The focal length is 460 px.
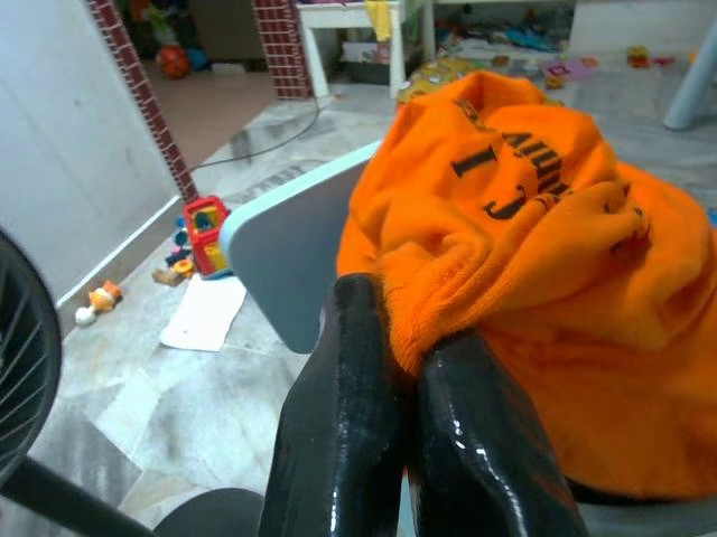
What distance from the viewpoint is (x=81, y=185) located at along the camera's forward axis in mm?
1154

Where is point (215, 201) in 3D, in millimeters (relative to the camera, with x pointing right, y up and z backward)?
(-411, 187, -1278)

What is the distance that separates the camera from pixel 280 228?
0.38m

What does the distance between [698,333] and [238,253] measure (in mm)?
306

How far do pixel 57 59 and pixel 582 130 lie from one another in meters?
1.24

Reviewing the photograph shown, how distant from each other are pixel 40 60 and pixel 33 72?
3.3 centimetres

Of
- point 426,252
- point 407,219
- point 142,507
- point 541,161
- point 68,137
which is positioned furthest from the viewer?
point 68,137

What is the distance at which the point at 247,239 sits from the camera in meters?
0.37

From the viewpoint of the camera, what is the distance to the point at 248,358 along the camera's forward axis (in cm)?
105.1

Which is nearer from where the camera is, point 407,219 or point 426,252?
point 426,252

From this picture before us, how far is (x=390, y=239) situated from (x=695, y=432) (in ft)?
0.50

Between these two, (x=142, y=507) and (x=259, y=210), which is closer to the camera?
(x=259, y=210)

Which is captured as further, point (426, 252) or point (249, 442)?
point (249, 442)

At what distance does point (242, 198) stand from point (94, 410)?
0.77 meters

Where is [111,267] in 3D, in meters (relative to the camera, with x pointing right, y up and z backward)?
(-0.694, 0.002, -1.256)

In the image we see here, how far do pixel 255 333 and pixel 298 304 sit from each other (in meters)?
0.72

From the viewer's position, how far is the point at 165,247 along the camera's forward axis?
137.7cm

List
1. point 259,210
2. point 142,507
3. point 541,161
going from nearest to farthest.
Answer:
point 541,161
point 259,210
point 142,507

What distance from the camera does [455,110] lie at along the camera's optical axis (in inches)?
8.56

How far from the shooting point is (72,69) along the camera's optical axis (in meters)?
1.09

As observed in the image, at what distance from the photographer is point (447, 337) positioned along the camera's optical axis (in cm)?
6.8

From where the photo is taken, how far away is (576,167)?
20.7 centimetres

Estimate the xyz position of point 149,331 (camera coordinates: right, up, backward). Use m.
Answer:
(-0.535, -0.160, -1.143)
